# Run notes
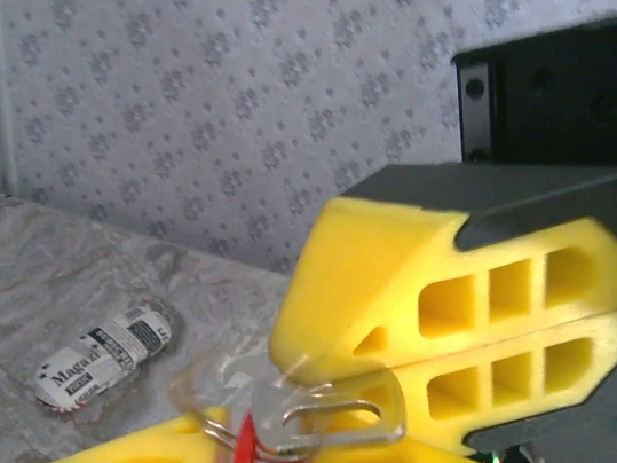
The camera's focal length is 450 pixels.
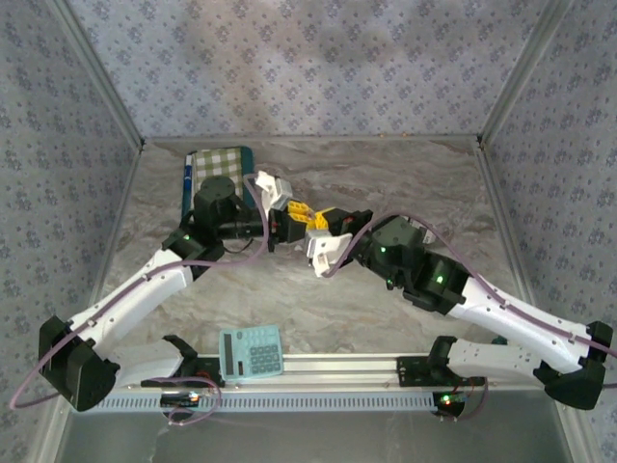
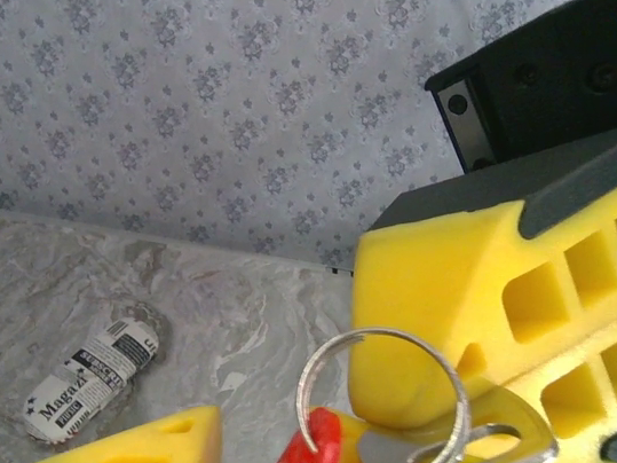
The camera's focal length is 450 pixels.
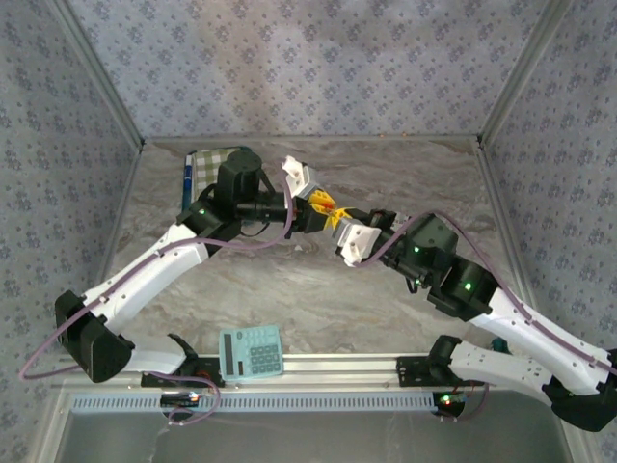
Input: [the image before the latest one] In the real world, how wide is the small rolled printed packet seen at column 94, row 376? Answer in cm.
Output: 6.0
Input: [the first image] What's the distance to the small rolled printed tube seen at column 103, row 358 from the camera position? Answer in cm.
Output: 46.6
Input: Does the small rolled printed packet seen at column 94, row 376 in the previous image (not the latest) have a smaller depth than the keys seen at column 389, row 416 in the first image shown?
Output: No.
